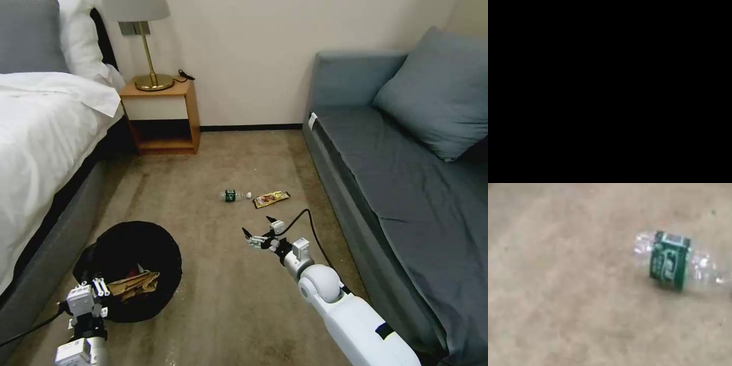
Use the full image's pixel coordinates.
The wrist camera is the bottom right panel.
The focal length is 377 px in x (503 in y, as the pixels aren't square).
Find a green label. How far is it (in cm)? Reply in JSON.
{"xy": [679, 260], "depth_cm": 56.1}
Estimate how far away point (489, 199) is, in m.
0.90
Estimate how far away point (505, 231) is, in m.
0.78
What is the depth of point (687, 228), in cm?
71.4
